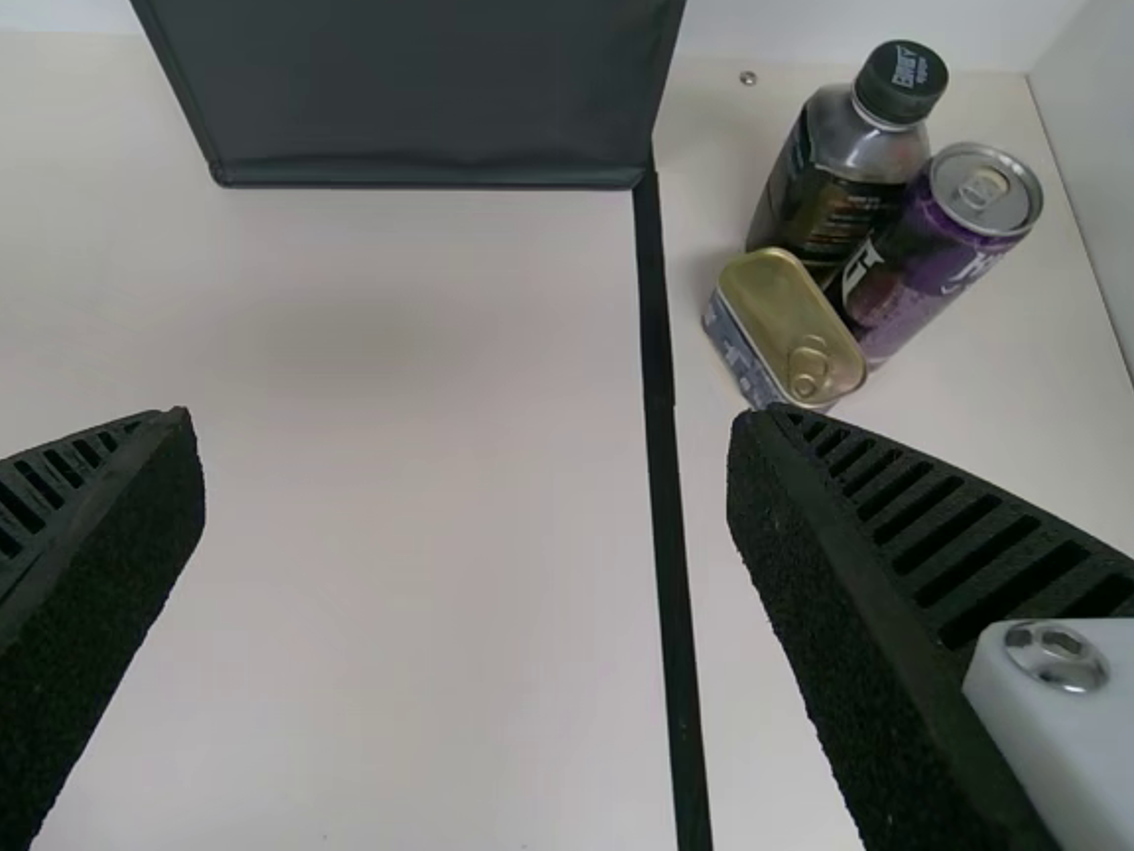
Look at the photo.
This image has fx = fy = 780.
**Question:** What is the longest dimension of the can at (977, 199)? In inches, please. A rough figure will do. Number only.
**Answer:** 5

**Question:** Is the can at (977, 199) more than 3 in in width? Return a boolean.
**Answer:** false

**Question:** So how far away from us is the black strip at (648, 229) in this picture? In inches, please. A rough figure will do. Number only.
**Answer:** 21

